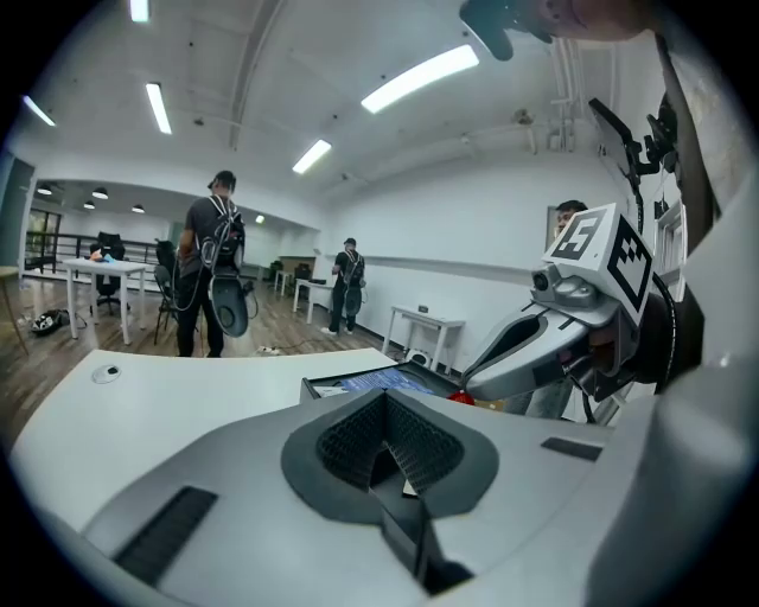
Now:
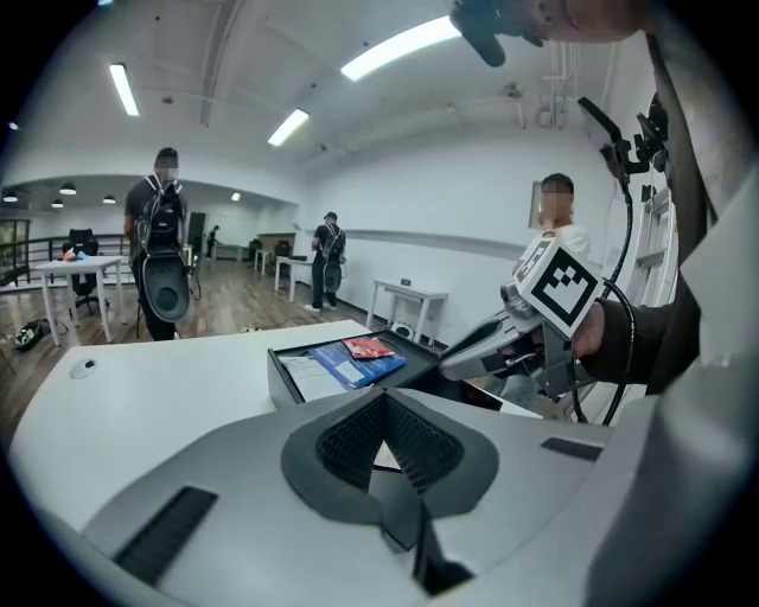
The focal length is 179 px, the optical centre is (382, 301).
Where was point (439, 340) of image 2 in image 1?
[456, 369]
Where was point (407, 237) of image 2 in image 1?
[424, 264]
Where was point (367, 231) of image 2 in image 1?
[385, 258]
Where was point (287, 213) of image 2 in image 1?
[308, 238]
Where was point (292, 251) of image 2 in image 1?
[311, 275]
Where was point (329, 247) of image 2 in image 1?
[349, 273]
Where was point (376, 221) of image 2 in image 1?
[394, 248]
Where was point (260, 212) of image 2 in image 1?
[282, 235]
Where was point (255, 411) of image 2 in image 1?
hidden
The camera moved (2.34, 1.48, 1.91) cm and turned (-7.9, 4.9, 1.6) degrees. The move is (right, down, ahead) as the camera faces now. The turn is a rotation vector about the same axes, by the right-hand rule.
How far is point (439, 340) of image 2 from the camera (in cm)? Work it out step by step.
Match in image 1: (456, 369)
Lens distortion: small
Without the rotation = (456, 369) rotated by (7.9, -4.9, -1.6) degrees = (438, 339)
Shift in x = 438 - 439 = -1 px, too small to triangulate
Estimated depth ~ 229.7 cm
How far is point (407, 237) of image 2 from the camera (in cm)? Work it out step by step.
Match in image 1: (424, 264)
Lens distortion: small
Without the rotation = (424, 264) rotated by (7.9, -4.9, -1.6) degrees = (408, 237)
Shift in x = 408 - 407 = 1 px, too small to triangulate
Estimated depth ~ 246.3 cm
